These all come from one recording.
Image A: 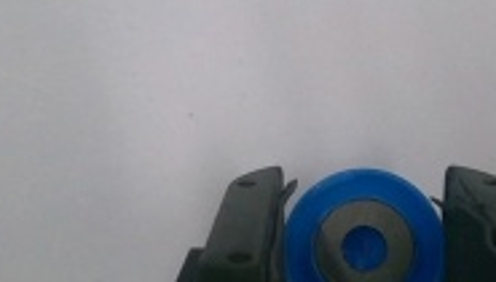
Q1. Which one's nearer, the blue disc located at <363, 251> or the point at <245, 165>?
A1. the blue disc located at <363, 251>

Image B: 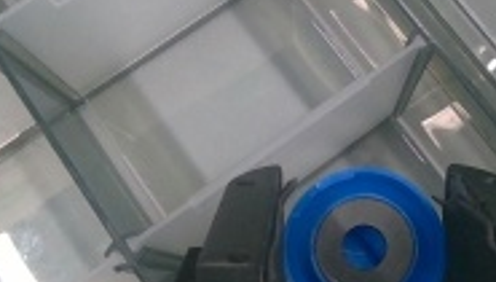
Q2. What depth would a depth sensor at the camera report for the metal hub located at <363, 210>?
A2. 3.5 in

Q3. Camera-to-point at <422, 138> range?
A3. 5.4 in

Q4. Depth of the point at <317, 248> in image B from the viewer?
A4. 3.5 in

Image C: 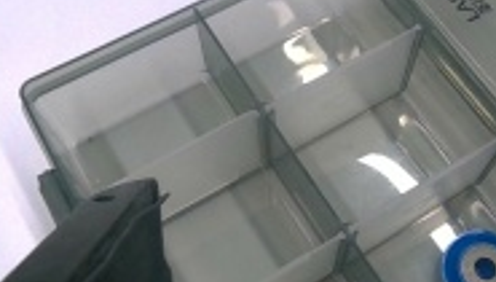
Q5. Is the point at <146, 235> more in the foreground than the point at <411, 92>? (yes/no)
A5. yes

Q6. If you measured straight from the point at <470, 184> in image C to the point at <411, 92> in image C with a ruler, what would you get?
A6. 1.8 in

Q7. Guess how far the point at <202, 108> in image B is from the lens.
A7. 5.7 in

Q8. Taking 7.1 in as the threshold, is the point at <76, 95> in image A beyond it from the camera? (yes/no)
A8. no

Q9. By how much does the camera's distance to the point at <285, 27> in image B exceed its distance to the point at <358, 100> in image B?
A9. 1.7 in

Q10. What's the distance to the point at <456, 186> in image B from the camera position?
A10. 3.5 in

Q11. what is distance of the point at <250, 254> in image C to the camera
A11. 8.2 in

